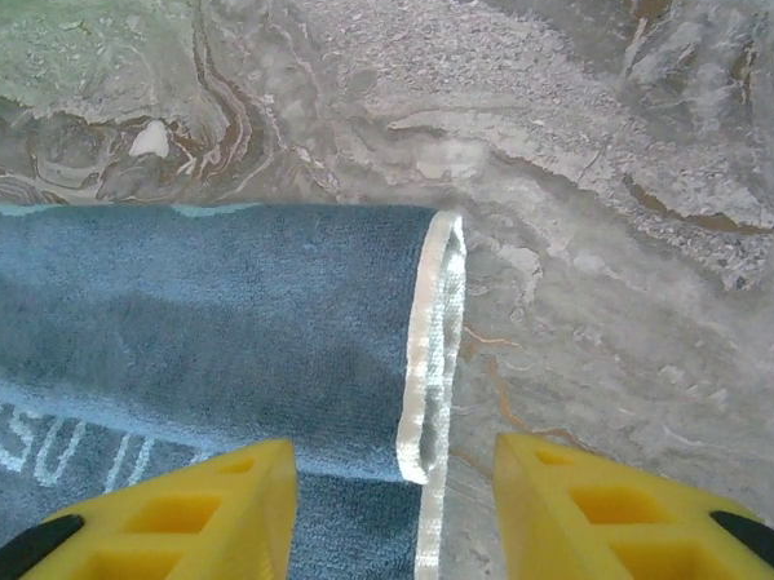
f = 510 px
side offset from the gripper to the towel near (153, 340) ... Left: 8 cm.
